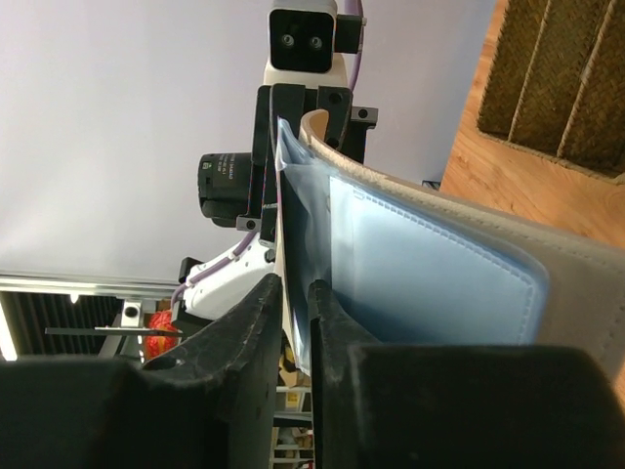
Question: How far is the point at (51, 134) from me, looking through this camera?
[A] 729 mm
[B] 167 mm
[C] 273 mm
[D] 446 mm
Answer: A

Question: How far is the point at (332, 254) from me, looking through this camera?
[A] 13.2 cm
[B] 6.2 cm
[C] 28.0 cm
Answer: A

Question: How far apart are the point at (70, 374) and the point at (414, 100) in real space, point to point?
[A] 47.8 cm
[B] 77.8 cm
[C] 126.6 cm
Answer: B

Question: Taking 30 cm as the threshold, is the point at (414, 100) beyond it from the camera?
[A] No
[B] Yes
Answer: B

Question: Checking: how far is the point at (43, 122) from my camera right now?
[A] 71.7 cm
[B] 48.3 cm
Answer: A

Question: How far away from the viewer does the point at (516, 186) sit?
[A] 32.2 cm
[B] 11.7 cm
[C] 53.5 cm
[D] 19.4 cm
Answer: C

